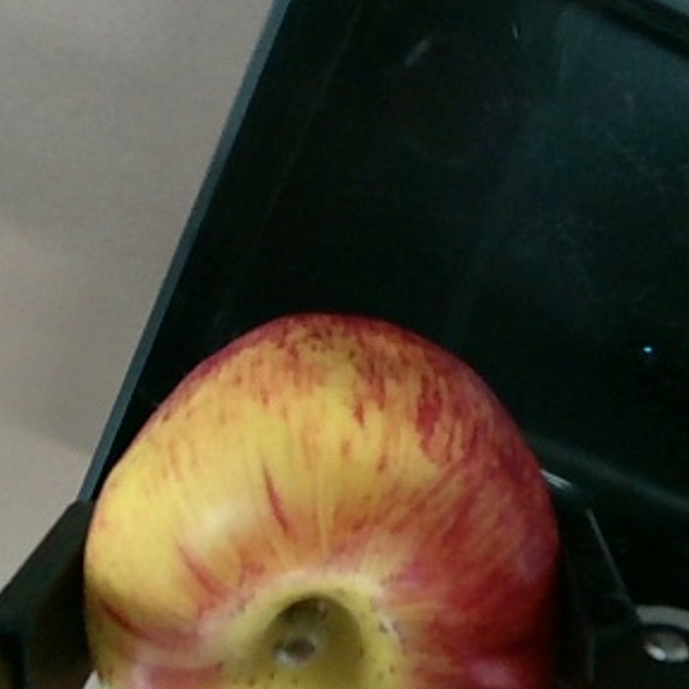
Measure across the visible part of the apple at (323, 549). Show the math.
Actual span ~ 6.7 cm
Endpoints: (87, 549), (559, 549)
Span in pixels = 559 - 87 = 472 px
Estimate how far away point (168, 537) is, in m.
0.120
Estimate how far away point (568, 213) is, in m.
0.333
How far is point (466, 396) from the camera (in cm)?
13.6
